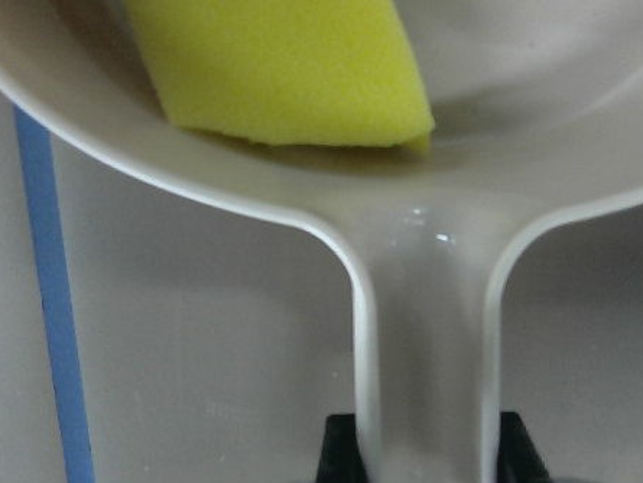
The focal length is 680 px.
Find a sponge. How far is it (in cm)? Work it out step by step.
Position in the image: (294, 44)
Edges: (135, 44), (409, 44)
Size in pixels = 409 - 135 = 274 px
Physical size ≈ 7.5 cm
Distance = focal length × physical size / size in pixels = 680 × 7.5 / 274 = 18.6 cm
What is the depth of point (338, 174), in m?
0.18
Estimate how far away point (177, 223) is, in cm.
21.7
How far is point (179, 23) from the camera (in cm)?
18.1
